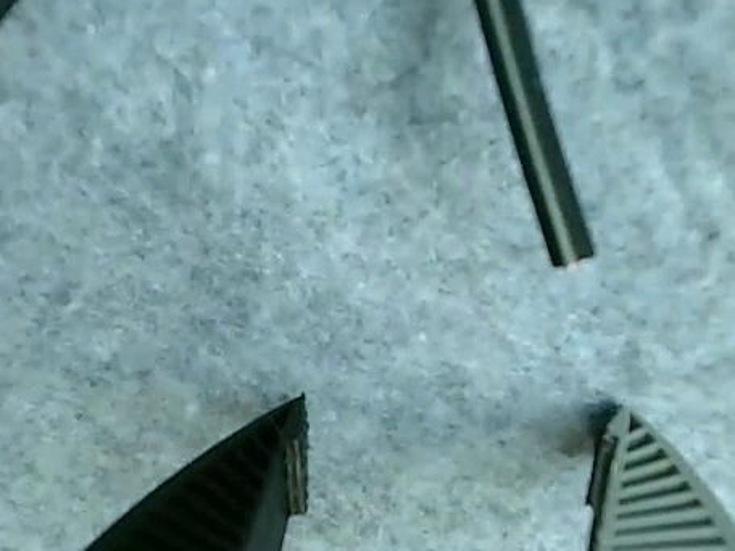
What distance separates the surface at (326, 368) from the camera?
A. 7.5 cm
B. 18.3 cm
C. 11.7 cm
C
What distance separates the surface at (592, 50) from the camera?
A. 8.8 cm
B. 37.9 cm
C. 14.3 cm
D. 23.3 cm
A
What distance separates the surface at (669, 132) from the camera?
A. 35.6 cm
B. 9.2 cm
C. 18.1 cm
B
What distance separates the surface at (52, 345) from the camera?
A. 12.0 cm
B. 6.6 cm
A
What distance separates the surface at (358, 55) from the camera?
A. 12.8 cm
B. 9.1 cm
B
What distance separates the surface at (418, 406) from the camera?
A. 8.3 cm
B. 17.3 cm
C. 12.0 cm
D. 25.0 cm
C
